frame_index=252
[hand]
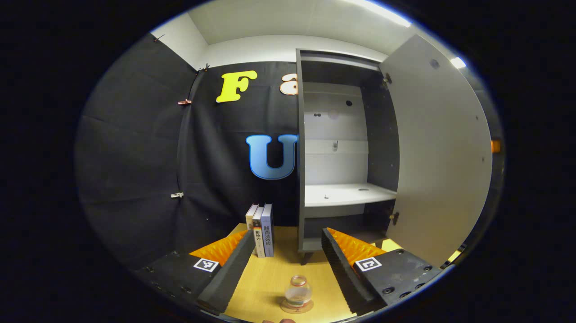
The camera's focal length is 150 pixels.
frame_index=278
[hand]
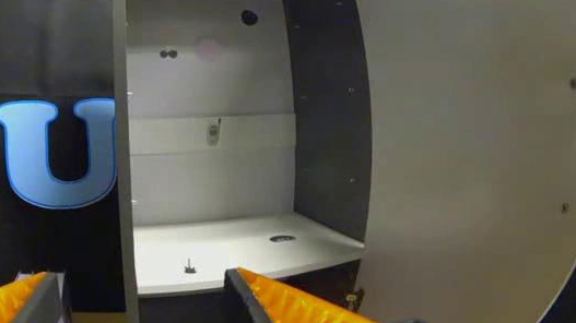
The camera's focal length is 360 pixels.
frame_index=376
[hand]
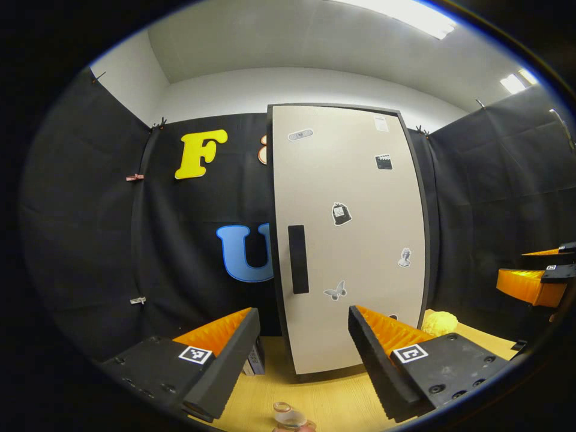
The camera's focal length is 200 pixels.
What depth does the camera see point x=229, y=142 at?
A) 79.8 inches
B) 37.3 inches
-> B
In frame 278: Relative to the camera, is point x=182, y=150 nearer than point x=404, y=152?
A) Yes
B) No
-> B
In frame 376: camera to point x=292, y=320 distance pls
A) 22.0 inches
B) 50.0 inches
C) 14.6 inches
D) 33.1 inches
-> C
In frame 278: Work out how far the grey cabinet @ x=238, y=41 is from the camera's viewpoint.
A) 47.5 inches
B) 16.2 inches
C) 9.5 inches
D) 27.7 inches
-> D
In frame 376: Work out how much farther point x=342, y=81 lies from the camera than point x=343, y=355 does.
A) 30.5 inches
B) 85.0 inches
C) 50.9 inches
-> A
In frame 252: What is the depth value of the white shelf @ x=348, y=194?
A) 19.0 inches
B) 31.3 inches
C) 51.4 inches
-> A
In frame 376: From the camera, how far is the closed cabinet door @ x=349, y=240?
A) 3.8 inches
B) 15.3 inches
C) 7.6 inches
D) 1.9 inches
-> B
